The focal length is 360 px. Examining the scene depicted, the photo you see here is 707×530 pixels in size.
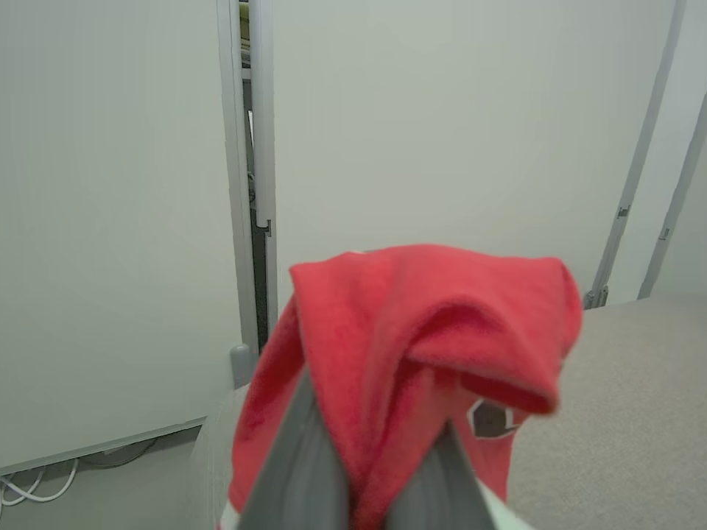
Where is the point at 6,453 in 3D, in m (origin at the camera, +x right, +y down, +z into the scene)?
(-0.618, 0.335, 0.632)

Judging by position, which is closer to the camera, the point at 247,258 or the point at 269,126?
the point at 269,126

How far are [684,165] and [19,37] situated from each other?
1382 millimetres

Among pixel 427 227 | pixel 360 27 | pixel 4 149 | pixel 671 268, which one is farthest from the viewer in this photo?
pixel 671 268

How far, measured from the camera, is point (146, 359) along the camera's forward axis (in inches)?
26.44

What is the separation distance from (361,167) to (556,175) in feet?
1.756

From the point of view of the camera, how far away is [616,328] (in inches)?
23.68

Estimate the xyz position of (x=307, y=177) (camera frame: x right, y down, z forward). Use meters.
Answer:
(-0.084, -0.159, 0.656)

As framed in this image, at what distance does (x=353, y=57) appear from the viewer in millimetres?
601

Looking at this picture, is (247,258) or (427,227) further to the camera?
(427,227)

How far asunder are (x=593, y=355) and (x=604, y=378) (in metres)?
0.061

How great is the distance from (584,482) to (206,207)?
2.072ft

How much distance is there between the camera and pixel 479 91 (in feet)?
2.329

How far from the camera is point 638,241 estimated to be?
1.040 m

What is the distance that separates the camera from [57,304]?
0.579 m

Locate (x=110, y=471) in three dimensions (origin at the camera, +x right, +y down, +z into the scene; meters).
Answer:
(-0.491, 0.417, 0.725)

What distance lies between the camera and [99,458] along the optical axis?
74.3 centimetres

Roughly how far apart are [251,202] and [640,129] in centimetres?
104.7

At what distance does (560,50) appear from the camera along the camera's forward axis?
2.421 ft

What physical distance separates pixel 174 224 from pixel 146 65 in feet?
0.775

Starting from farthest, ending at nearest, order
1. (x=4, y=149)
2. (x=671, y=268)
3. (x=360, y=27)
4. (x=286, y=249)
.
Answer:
1. (x=671, y=268)
2. (x=286, y=249)
3. (x=360, y=27)
4. (x=4, y=149)

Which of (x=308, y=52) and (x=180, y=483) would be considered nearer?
(x=308, y=52)
